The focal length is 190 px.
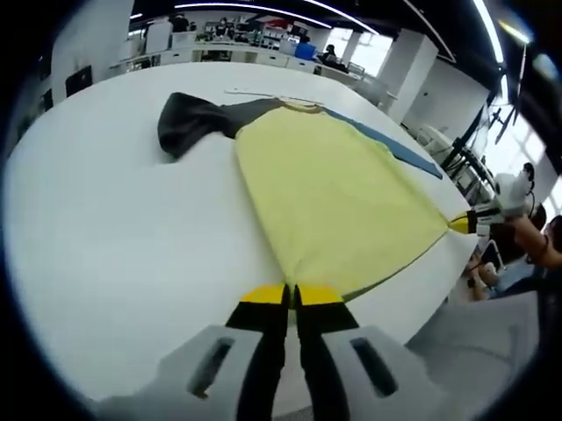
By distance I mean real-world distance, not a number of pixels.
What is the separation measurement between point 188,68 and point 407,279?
0.978 meters

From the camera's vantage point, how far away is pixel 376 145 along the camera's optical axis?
14.46 inches

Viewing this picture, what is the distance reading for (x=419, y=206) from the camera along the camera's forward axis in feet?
0.907

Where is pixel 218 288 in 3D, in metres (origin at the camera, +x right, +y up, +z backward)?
(-0.059, -0.068, -0.135)

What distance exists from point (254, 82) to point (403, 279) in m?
0.646

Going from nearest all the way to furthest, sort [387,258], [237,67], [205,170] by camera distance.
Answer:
[387,258]
[205,170]
[237,67]

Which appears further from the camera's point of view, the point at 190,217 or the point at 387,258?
the point at 387,258

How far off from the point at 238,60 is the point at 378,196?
4729 millimetres

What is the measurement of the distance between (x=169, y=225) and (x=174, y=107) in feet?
0.673

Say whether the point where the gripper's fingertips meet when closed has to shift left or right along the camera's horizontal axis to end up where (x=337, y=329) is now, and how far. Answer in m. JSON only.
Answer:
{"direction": "right", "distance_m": 0.023}

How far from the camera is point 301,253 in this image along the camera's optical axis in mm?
165

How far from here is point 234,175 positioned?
0.709ft

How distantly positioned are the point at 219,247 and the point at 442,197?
50.6 cm

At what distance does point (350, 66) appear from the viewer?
327.7 centimetres

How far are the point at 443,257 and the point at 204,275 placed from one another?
13.72 inches

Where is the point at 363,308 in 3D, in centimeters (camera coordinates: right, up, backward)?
(7.3, -10.0, -15.2)

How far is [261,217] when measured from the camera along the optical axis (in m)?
0.188

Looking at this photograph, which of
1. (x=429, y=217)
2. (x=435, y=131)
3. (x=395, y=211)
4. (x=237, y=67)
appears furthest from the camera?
(x=435, y=131)

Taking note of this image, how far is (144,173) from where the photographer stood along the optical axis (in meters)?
0.182

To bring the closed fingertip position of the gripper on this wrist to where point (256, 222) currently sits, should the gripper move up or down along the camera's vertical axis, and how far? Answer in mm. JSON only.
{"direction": "up", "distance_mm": 35}

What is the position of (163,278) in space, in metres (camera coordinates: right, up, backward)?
(-0.108, -0.062, -0.124)

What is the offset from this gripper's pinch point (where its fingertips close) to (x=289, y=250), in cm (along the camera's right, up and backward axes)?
(0.2, 1.1, -4.2)

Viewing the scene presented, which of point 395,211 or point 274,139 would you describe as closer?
point 395,211

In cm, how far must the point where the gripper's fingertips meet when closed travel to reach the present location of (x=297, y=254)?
4.1

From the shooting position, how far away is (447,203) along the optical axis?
35.5 cm

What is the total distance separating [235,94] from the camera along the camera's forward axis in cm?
39.4
